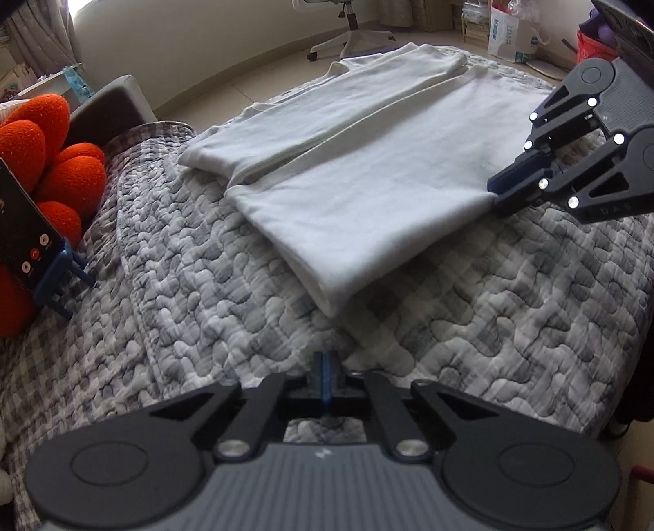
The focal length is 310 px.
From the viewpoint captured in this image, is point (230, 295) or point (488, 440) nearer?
point (488, 440)

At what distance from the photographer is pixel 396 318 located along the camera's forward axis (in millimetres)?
179

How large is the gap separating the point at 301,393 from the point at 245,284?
12.8 centimetres

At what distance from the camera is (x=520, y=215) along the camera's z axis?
0.204m

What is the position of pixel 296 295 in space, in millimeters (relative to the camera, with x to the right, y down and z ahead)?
(-17, 5, 198)

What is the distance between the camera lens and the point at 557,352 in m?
0.142

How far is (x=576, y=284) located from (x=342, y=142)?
0.737 ft

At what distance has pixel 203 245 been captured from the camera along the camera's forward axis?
244 millimetres

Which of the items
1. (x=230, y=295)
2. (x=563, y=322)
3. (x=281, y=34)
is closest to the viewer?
(x=563, y=322)

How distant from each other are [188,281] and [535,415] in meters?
0.257

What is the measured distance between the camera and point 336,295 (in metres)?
0.154

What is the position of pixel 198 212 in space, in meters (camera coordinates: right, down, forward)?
(-0.118, -0.072, 0.270)

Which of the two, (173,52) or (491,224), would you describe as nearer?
(491,224)

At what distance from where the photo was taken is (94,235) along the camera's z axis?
1.052 feet

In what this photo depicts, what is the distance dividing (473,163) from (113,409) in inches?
14.22

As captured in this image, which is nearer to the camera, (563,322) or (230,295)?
(563,322)

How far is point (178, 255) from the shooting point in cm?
24.5

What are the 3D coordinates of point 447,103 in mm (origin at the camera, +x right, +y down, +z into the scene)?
(138, -203, 271)

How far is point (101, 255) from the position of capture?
288mm

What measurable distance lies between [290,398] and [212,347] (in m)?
0.114

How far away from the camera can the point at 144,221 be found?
0.948 feet

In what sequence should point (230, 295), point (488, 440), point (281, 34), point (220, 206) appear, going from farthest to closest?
point (281, 34)
point (220, 206)
point (230, 295)
point (488, 440)

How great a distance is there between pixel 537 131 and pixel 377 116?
15.2 centimetres
